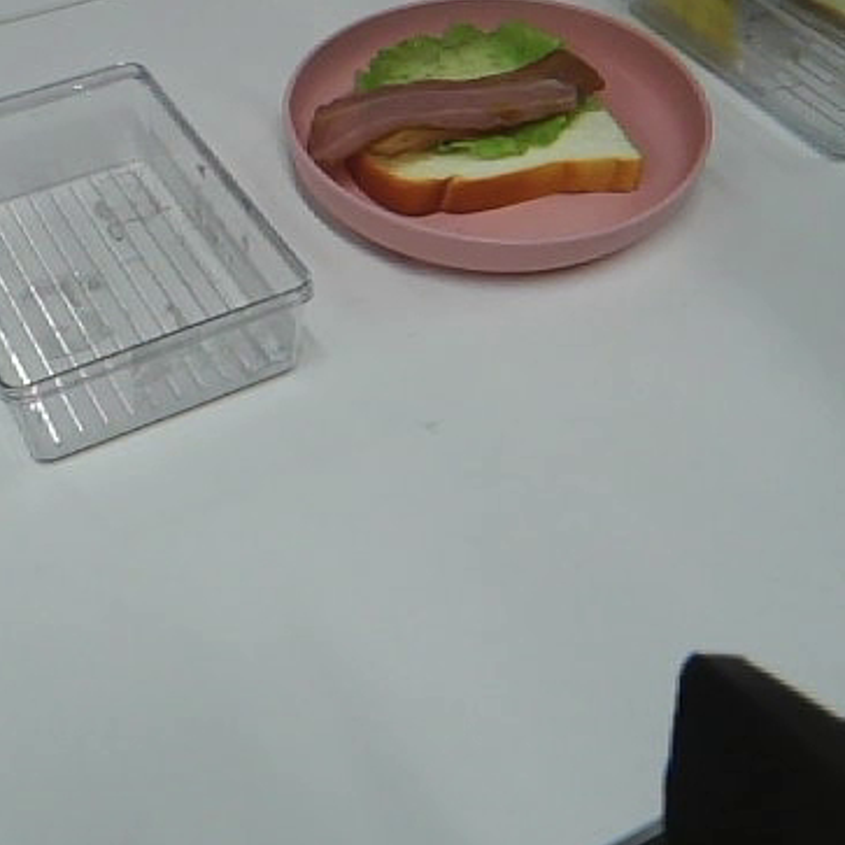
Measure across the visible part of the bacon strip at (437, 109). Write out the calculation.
Real size ≈ 15.1 cm
Edges: (308, 137), (599, 76)
Size in the image = √((599 − 308)² + (137 − 76)²) = 297 px
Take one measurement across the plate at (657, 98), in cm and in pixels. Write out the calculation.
Real size ≈ 20.6 cm
Edges: (287, 133), (711, 133)
Size in the image = 711 − 287 = 424 px
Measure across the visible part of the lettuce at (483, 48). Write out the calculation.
Real size ≈ 10.1 cm
Edges: (370, 61), (562, 40)
Size in the image = √((562 − 370)² + (61 − 40)²) = 193 px
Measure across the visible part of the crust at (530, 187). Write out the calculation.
Real size ≈ 13.5 cm
Edges: (359, 184), (633, 189)
Size in the image = √((633 − 359)² + (189 − 184)²) = 274 px
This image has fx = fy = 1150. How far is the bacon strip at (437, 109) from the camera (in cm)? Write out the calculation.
Distance = focal length × real size / size in the image = 1150 × 15.1 / 297 = 58.5 cm
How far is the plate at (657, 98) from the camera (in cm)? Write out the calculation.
Distance = focal length × real size / size in the image = 1150 × 20.6 / 424 = 55.9 cm
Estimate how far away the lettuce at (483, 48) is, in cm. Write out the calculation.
Distance = focal length × real size / size in the image = 1150 × 10.1 / 193 = 60.2 cm
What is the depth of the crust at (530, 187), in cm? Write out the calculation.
Distance = focal length × real size / size in the image = 1150 × 13.5 / 274 = 56.7 cm
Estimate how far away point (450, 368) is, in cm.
49.9
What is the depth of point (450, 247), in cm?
52.2
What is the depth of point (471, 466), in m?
0.462
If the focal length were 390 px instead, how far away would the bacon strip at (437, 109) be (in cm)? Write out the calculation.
Distance = focal length × real size / size in the image = 390 × 15.1 / 297 = 19.8 cm
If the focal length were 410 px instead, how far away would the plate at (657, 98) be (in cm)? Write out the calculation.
Distance = focal length × real size / size in the image = 410 × 20.6 / 424 = 19.9 cm
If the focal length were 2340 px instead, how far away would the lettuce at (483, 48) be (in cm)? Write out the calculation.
Distance = focal length × real size / size in the image = 2340 × 10.1 / 193 = 122.5 cm
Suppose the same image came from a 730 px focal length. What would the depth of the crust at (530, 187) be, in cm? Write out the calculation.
Distance = focal length × real size / size in the image = 730 × 13.5 / 274 = 36.0 cm
